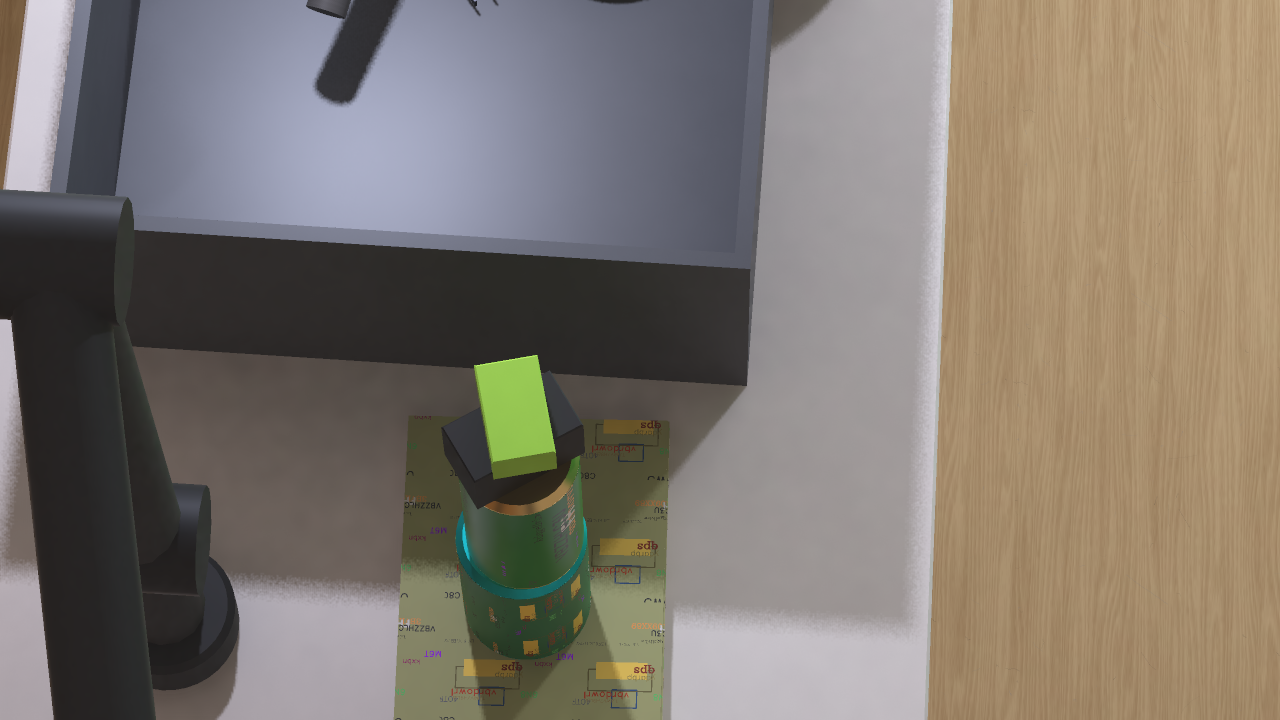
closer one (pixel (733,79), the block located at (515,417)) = the block located at (515,417)
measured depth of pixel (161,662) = 268 cm
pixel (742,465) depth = 277 cm
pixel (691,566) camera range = 274 cm
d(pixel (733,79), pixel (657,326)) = 22 cm
